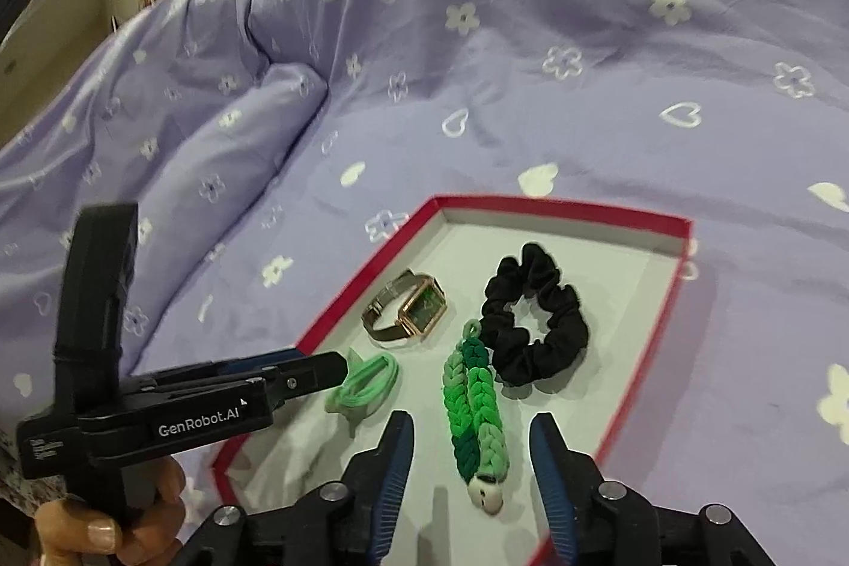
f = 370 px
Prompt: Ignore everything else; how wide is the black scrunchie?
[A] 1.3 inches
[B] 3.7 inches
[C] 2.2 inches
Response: [C] 2.2 inches

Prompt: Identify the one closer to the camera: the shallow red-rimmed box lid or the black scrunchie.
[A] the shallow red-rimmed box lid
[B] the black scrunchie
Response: [A] the shallow red-rimmed box lid

